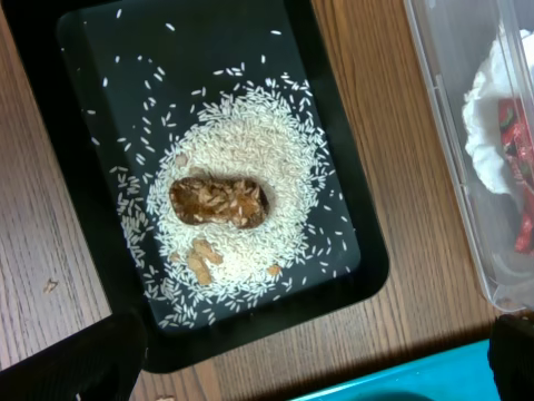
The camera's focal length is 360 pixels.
Operator question: how far should I jog the arm left/right and up/down to center on the shallow black rectangular plastic tray at <178, 346>? In millimeters, please. Roughly is fine. Just the number. Count right and up as positive.
[-104, -142]

What's the distance from my viewpoint to the shallow black rectangular plastic tray at <178, 346>? In millimeters, please. Roughly is fine. Just the number.
267

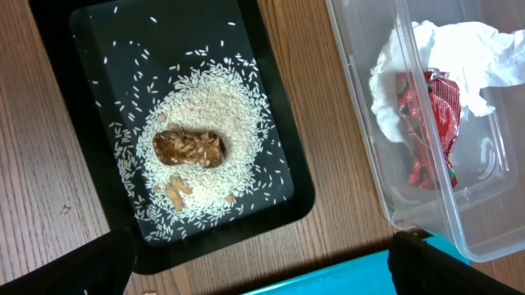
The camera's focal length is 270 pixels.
Operator question: how far should I jog the arm left/right and up/down to center on the white napkin at <474, 52>? In millimeters, please. Roughly is fine. Just the number. Positive means right and up.
[238, 38]

What's the distance from my viewpoint to the white napkin at <474, 52>? In millimeters, please. Roughly is fine. Just the number.
297

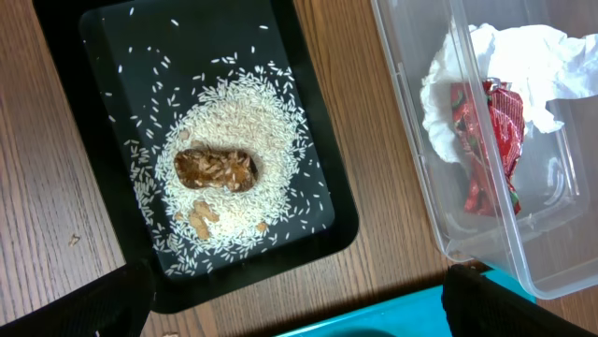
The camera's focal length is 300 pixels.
Operator question: how far should I jog the arm left/right and up/down to center on the white napkin at <528, 55>? In millimeters, please. Roughly is fine. Just the number. Positive means right and up.
[225, 43]

What's the distance from my viewpoint to the shallow black rectangular plastic tray at <183, 291>? In millimeters, please. Roughly is fine. Just the number.
266

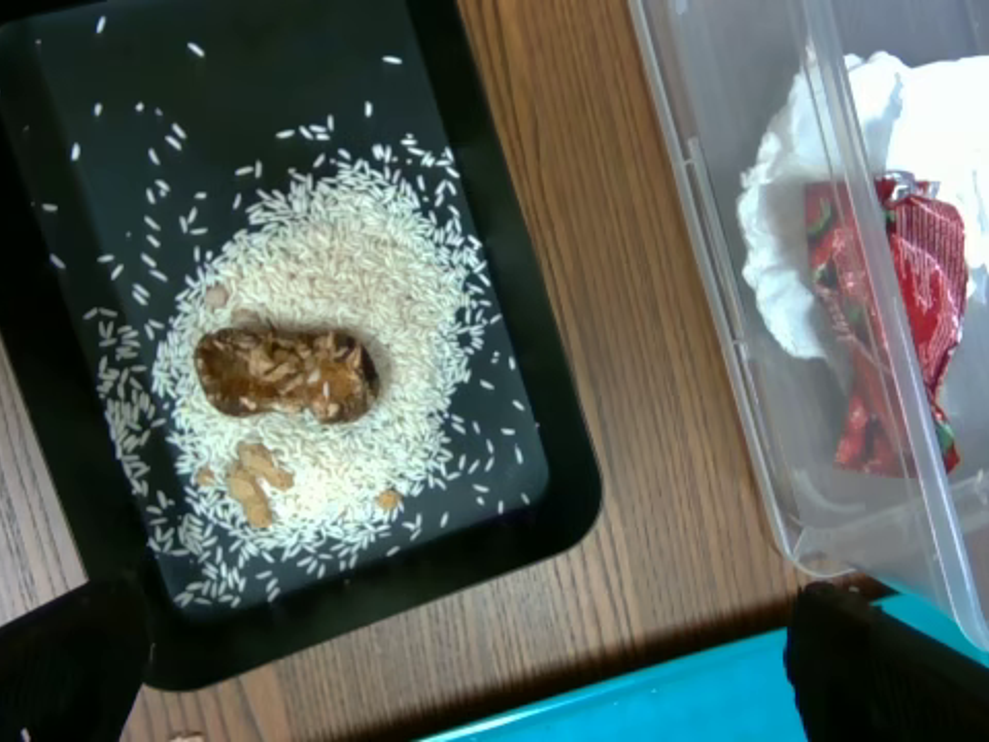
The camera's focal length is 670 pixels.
Operator question: how far should I jog the arm left/right and up/down to center on the shallow black rectangular plastic tray at <207, 648>? In millimeters, please. Roughly is fine. Just the number. Count right and up as positive.
[-105, -143]

What's the distance from my viewpoint to the shallow black rectangular plastic tray at <207, 648>? In millimeters, please. Roughly is fine. Just the number.
265

